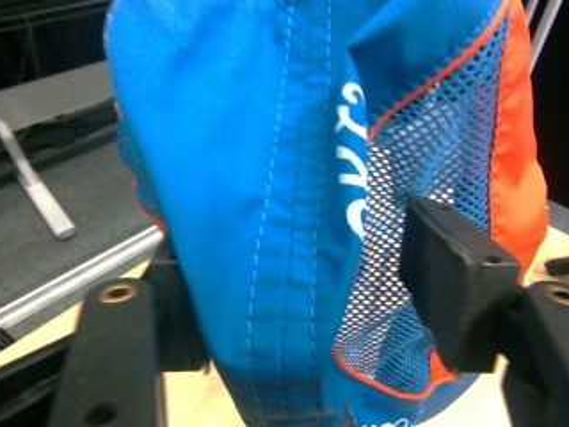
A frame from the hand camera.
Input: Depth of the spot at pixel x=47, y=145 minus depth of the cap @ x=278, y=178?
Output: Roughly 167.0 cm farther from the camera.
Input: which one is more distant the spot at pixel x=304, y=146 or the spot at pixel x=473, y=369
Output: The spot at pixel x=304, y=146 is farther.
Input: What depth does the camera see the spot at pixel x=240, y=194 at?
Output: 8.5 cm or so.
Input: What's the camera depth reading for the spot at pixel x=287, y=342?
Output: The spot at pixel x=287, y=342 sits about 8.3 cm away.
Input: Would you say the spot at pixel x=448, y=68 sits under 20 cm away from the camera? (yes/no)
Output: yes
